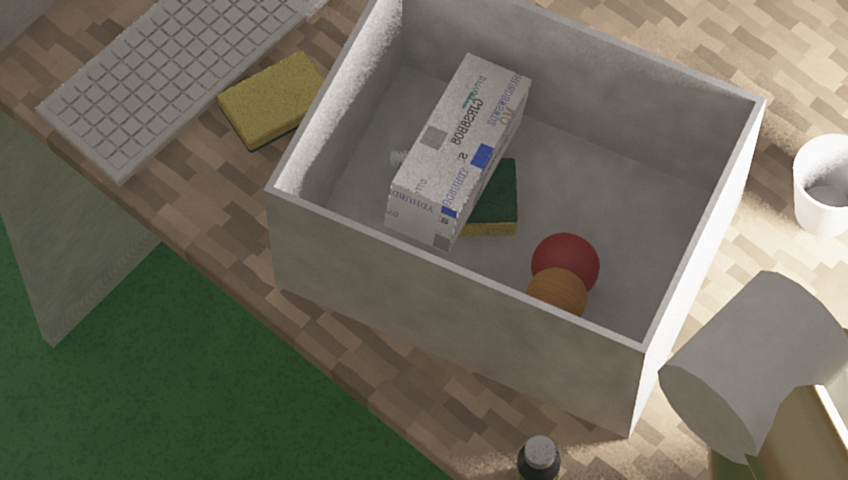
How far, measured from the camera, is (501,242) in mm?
2670

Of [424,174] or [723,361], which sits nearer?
[723,361]

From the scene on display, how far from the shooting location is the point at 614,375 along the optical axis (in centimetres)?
245.6

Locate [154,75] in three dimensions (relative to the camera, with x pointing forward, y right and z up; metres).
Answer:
(2.743, -0.290, 0.177)

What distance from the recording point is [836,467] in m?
2.00

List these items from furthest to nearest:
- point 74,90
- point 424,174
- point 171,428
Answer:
point 171,428, point 74,90, point 424,174

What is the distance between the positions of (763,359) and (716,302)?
64.1 centimetres

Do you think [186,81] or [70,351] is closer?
[186,81]

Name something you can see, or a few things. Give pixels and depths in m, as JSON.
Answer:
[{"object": "sponge", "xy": [271, 101], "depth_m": 2.716}, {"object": "box", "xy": [456, 153], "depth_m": 2.553}]

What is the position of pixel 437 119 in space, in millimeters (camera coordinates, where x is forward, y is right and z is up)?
(2576, 14, 122)

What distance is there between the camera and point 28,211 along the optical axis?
3.08 meters

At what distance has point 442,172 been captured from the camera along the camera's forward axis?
2536 millimetres

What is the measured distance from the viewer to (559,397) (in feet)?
8.42

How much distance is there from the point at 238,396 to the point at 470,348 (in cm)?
87.3

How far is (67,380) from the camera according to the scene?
11.112 feet

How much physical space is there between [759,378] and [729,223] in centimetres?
69.5

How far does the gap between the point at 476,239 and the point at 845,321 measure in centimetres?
39.2

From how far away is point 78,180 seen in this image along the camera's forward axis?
10.297ft
